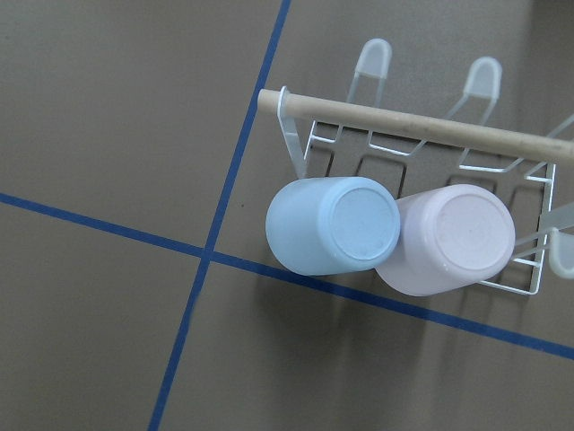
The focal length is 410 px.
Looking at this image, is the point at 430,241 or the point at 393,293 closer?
the point at 430,241

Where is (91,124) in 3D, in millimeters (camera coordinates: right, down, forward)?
(-218, -100, 462)

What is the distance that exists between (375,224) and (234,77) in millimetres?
275

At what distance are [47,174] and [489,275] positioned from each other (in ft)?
1.46

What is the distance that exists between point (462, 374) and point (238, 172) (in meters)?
0.28

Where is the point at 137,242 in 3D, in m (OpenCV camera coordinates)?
(-0.155, 0.030, 0.428)

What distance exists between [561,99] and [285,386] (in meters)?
0.38

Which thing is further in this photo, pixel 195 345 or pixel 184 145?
pixel 184 145

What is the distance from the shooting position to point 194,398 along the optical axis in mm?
391

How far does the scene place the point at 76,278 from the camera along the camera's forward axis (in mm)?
428

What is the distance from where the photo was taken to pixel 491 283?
375mm

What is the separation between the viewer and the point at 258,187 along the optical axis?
424mm

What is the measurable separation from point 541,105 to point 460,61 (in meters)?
0.09

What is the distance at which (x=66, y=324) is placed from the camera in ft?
1.38

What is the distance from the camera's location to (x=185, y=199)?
0.43 metres

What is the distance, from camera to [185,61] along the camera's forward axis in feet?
1.52

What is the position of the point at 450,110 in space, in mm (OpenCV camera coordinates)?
(162, -103, 414)

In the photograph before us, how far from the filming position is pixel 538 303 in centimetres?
37.0

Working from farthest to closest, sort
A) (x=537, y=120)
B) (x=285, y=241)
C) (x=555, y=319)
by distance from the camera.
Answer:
(x=537, y=120), (x=555, y=319), (x=285, y=241)

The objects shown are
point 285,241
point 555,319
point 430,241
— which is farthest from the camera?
point 555,319

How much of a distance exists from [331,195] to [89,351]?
12.39 inches

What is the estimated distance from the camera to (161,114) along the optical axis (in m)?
0.45

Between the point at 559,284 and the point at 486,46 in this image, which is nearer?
the point at 559,284
